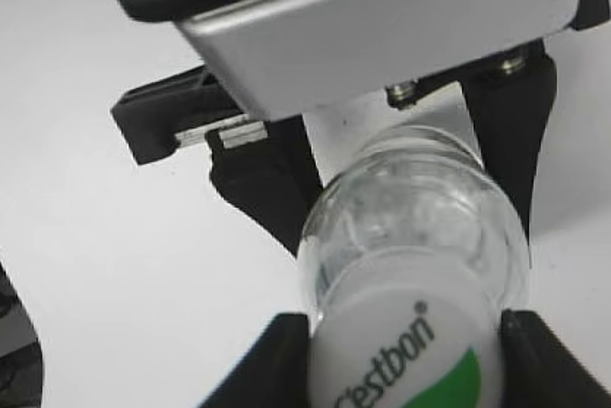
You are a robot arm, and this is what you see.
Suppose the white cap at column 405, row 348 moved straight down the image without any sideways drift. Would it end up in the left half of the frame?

No.

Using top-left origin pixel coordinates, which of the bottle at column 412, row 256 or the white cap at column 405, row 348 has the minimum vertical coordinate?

The bottle.

